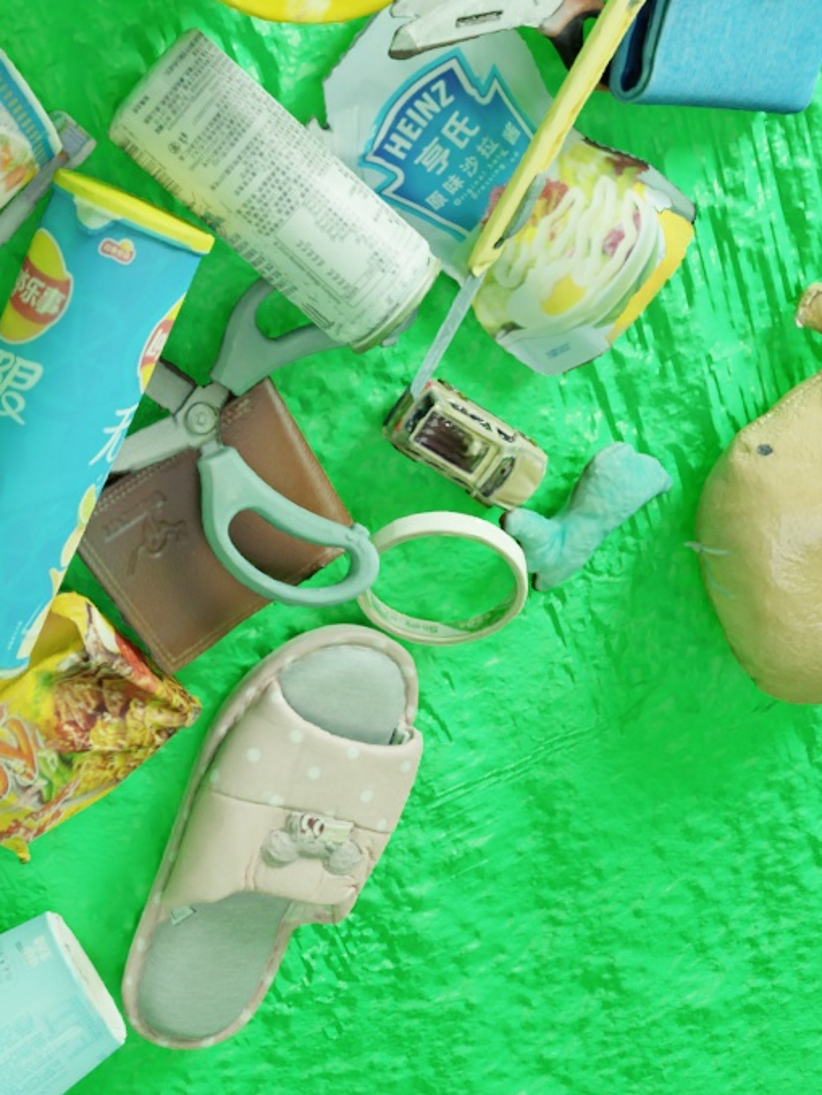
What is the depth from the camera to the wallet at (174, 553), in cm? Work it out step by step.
Opposite edges: (109, 599), (317, 459)
Physical span across the line of sight ≈ 12.1 cm
Span in the image = √((317 - 109)² + (599 - 459)²) = 251 px
Focal length ≈ 1480 px
Distance = focal length × physical span / span in the image = 1480 × 12.1 / 251 = 71.3 cm
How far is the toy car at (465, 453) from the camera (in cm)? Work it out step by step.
Opposite edges: (398, 399), (535, 491)
Physical span across the line of sight ≈ 8.1 cm
Span in the image = √((535 - 398)² + (491 - 399)²) = 165 px
Distance = focal length × physical span / span in the image = 1480 × 8.1 / 165 = 72.7 cm
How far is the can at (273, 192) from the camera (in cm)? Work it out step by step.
Opposite edges: (140, 80), (408, 325)
Physical span across the line of sight ≈ 15.4 cm
Span in the image = √((408 - 140)² + (325 - 80)²) = 363 px
Distance = focal length × physical span / span in the image = 1480 × 15.4 / 363 = 62.8 cm
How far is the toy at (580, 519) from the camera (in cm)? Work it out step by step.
Opposite edges: (526, 570), (671, 474)
Physical span across the line of sight ≈ 8.8 cm
Span in the image = √((671 - 526)² + (570 - 474)²) = 174 px
Distance = focal length × physical span / span in the image = 1480 × 8.8 / 174 = 74.9 cm
